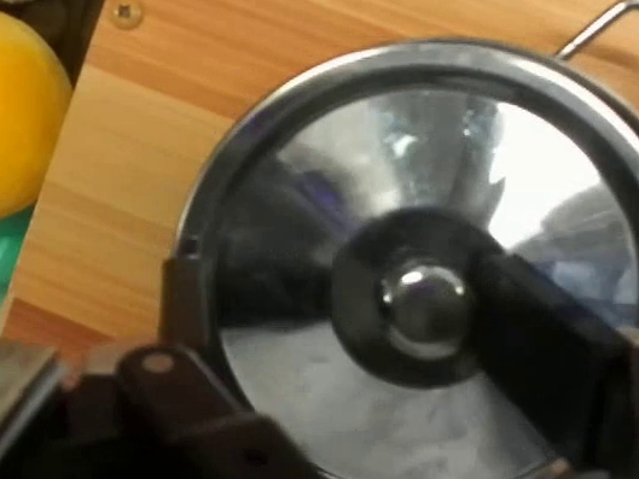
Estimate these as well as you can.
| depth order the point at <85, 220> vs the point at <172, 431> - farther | point at <85, 220> |
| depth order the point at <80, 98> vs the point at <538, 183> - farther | point at <80, 98> |
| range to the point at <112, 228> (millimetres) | 214 |
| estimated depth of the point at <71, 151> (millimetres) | 213 |
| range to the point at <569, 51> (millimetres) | 197 |
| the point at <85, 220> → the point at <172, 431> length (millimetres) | 127 |
